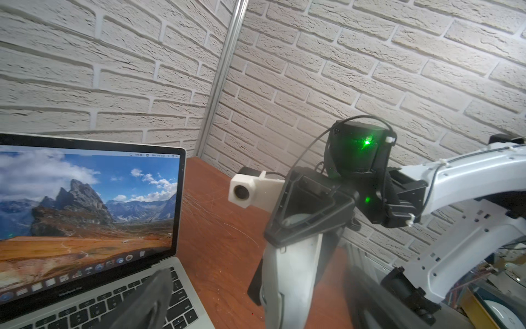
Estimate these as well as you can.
- lateral correction for the laptop at pixel <85, 200>: Left.
- jaw tips to the laptop at pixel <85, 200> forward along the approach axis: 15 centimetres.
